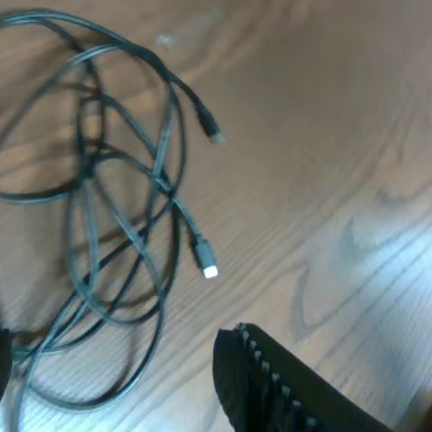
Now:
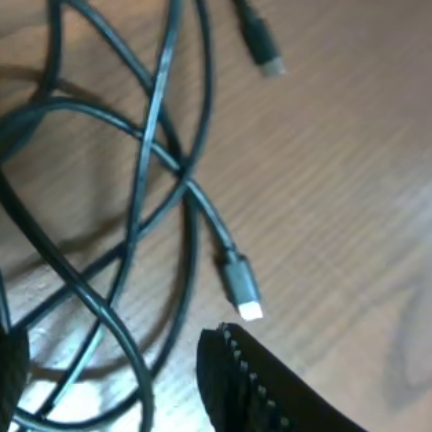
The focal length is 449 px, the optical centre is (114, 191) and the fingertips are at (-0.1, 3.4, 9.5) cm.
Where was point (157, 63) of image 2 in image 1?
[157, 136]
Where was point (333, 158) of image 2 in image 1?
[254, 189]
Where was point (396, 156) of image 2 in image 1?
[290, 189]
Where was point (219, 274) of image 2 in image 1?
[192, 251]
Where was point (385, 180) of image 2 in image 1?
[285, 202]
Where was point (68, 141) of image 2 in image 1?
[112, 176]
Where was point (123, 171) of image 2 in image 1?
[140, 192]
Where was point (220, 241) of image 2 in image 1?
[192, 232]
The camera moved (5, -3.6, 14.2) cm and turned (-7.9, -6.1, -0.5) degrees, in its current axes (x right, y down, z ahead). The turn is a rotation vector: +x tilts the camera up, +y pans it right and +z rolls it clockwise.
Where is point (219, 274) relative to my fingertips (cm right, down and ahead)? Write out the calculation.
Match in image 1: (192, 251)
Lens distortion: small
Corrected for the turn = (192, 251) rotated by (7.9, 6.1, 0.5) degrees = (241, 190)
Parallax in y = 190 - 274 = -84 px
Pixels from centre = 190 - 191 = -1 px
Depth = (focal length * move down - pixels from centre * move ahead) / parallax = (449 * (-3.6) - (-1) * 14.2) / (-84) = (-1616.4 - (-14.2)) / (-84) = -1602.2 / (-84) = 19.1 cm
Right of the camera = (x - centre x) * depth / focal length = (219 - 114) * 19.1 / 449 = 4.5 cm
Down from the camera = (y - centre y) * depth / focal length = (274 - 191) * 19.1 / 449 = 3.5 cm
From the fingertips = (right, down, depth) - fingertips = (4.5, 3.5, 19.1) - (-0.1, 3.4, 9.5) = (4.6, 0.1, 9.6) cm
Would the fingertips close on that exact spot? no
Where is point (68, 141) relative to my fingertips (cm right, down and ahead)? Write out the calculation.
Match in image 1: (112, 176)
Lens distortion: small
Corrected for the turn = (112, 176) rotated by (7.9, 6.1, 0.5) degrees = (161, 113)
Parallax in x = 161 - 68 = 93 px
Pixels from centre = 161 - 114 = 47 px
Depth = (focal length * move right - pixels from centre * move ahead) / parallax = (449 * 5 - 47 * 14.2) / 93 = (2245 - 667.4) / 93 = 1577.6 / 93 = 17.0 cm
Right of the camera = (x - centre x) * depth / focal length = (68 - 114) * 17.0 / 449 = -1.7 cm
Down from the camera = (y - centre y) * depth / focal length = (141 - 191) * 17.0 / 449 = -1.9 cm
From the fingertips = (right, down, depth) - fingertips = (-1.7, -1.9, 17.0) - (-0.1, 3.4, 9.5) = (-1.6, -5.3, 7.5) cm
Would the fingertips close on that exact spot? no
